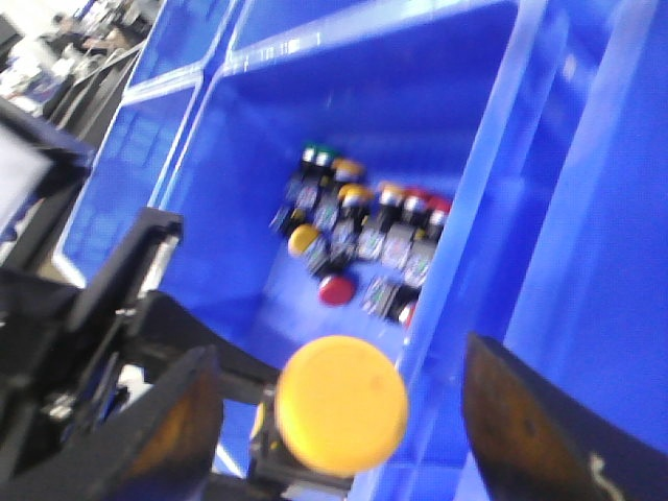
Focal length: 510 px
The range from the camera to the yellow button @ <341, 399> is 116 mm.
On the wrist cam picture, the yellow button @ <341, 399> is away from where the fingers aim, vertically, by 3 mm down.
